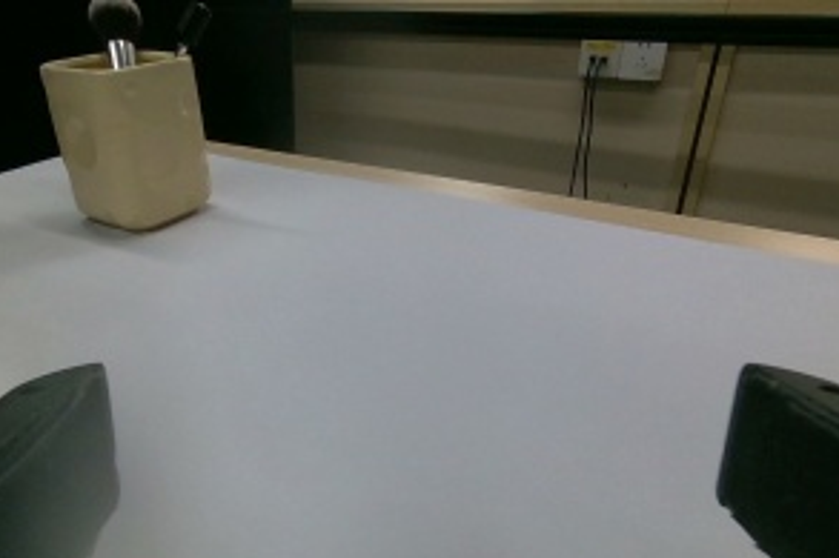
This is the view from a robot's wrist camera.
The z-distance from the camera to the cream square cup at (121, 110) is 39.5 cm.
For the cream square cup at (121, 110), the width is 9.6 cm.
